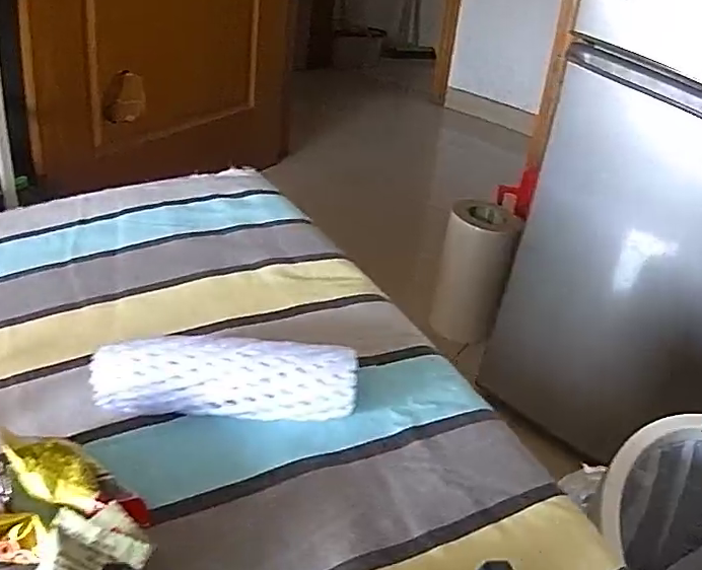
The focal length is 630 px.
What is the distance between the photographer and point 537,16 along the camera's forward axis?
2.25 metres

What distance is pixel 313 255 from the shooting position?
395 mm

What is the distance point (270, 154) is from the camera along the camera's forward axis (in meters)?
1.78

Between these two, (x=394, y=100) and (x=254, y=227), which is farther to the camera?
(x=394, y=100)

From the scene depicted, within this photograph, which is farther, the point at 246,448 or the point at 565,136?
the point at 565,136

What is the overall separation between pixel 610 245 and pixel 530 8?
1846mm

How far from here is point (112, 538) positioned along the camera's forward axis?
165mm

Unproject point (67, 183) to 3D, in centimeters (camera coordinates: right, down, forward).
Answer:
(-59.5, -23.9, 123.2)

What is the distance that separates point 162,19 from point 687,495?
1.33 metres

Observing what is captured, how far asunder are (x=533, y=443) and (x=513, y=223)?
0.39 meters

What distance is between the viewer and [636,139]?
716 millimetres

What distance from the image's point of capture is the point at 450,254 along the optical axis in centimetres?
111.8

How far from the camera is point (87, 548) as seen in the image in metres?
0.16

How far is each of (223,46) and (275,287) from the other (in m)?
1.28

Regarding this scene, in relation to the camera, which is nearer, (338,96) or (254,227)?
(254,227)

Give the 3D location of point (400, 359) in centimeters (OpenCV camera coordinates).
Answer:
(2.5, 3.7, 31.4)

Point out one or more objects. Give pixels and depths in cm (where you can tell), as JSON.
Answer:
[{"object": "white paper roll", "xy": [473, 267], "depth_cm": 109.7}, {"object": "striped tablecloth", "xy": [311, 281], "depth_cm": 36.6}, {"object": "bin", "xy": [646, 445], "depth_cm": 34.3}, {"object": "white foam net sleeve", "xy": [226, 379]}]

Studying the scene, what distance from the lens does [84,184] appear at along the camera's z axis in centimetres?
127.3
